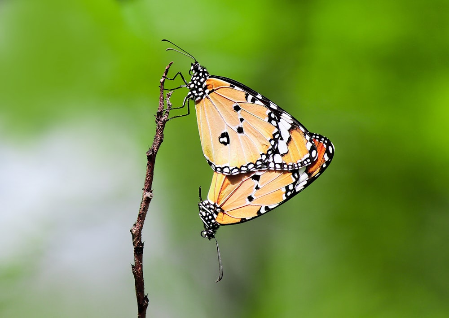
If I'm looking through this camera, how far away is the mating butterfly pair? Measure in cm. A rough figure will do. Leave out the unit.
13
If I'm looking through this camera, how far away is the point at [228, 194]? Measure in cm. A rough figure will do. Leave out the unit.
13
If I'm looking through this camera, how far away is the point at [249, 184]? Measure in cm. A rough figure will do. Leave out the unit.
13
